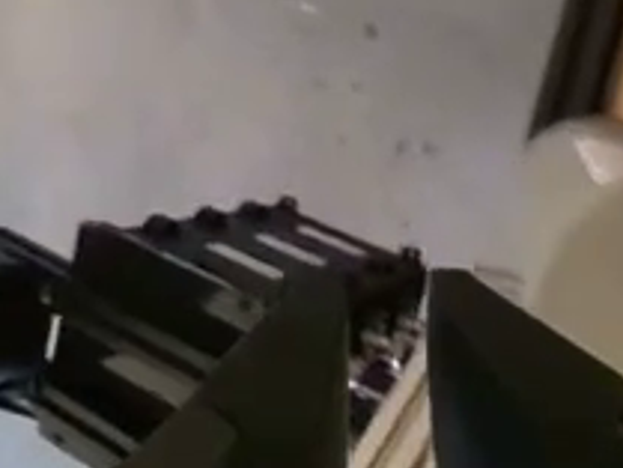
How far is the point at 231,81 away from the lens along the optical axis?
1.518 metres

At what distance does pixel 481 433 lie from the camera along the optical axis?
0.294 feet

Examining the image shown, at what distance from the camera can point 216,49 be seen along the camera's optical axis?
1523mm

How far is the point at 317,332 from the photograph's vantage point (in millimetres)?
85

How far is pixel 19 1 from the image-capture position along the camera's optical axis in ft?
5.625

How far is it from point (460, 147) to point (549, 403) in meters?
1.295

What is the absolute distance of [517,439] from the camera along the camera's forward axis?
3.14 inches

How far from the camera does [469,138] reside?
1.343 m

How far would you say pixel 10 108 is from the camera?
5.779 feet

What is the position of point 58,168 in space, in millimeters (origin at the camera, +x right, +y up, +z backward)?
(-452, 119, -1721)

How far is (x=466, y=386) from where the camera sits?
9.1 centimetres

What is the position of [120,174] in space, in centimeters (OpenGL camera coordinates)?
(-32.6, 10.4, -165.1)

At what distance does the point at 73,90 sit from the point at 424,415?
57.39 inches

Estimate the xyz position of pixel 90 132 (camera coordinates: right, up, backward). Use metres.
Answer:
(-0.382, 0.177, -1.669)

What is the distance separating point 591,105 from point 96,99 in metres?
1.400
